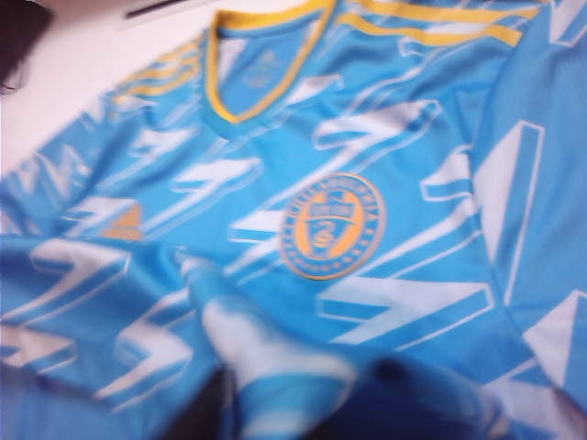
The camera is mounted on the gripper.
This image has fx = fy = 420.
[INFO] the jersey seen at x=313, y=147 lateral offset from jaws (centimeters; count right as positive): 1.5
[INFO] axial distance tip to the jersey seen at x=313, y=147 (centimeters): 22.8
